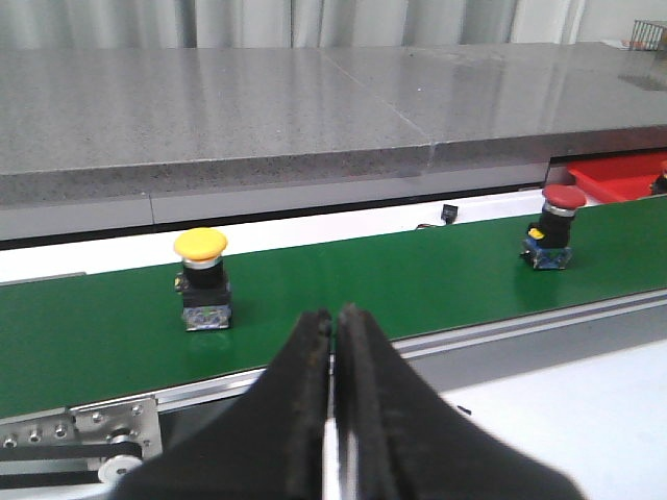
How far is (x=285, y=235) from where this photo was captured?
2.133ft

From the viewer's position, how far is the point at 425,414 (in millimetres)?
74

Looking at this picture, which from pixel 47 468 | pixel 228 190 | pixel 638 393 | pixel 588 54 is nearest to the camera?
pixel 47 468

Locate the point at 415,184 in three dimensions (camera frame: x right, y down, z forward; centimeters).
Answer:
(11.7, -6.1, 74.0)

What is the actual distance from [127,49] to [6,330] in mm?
831

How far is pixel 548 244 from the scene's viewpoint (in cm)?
47.6

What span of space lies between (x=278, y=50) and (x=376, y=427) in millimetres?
1158

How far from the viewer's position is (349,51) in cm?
117.4

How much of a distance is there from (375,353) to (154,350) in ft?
1.050

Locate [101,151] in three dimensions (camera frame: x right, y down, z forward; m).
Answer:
(-0.277, -0.090, 0.612)

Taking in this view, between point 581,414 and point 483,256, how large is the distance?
0.157m

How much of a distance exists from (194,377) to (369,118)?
0.519 meters

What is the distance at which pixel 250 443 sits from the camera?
6.5 cm

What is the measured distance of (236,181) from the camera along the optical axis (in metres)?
0.634

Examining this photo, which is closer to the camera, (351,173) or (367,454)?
(367,454)

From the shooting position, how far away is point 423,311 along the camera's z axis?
0.425 m

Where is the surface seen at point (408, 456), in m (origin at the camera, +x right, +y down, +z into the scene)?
(0.009, 0.028, 0.062)

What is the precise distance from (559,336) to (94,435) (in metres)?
0.418

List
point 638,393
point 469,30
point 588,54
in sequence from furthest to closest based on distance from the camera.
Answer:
point 469,30 → point 588,54 → point 638,393

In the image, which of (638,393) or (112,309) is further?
(638,393)

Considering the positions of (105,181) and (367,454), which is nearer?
(367,454)

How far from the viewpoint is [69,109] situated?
731mm

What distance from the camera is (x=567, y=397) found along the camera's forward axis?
444 millimetres
